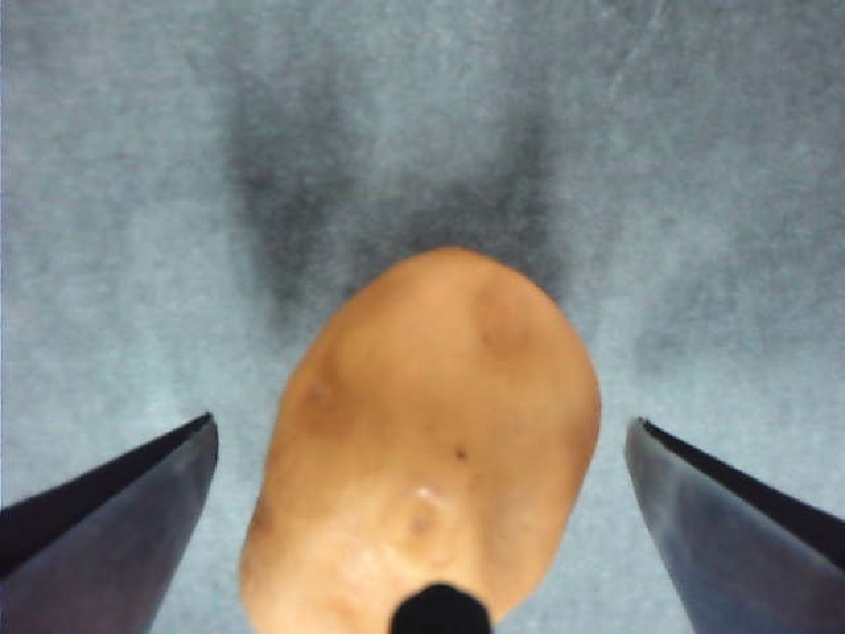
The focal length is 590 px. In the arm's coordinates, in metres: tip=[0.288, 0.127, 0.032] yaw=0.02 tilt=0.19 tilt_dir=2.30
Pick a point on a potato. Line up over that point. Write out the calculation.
Potato: at (429, 437)
Going straight down, the gripper lands at: (432, 430)
Gap right in the image ≈ 0.002 m
Gap up in the image ≈ 0.012 m
Image right, in the arm's axes = (cos(yaw), sin(yaw)) = (cos(0.02), sin(0.02)) = (1.000, 0.020)
Image up, in the arm's axes = (-sin(yaw), cos(yaw)) = (-0.020, 1.000)
Move = gap right * image right + gap up * image up = 0.002 * (1.000, 0.020) + 0.012 * (-0.020, 1.000) = (0.002, 0.012) m
Goal = tip + move = (0.288, 0.127) + (0.002, 0.012) = (0.290, 0.139) m
Length of the move = sqrt(0.002^2 + 0.012^2) = 0.012 m
Lined up to begin with (within 0.02 m)? 0.012 < 0.02, so yes
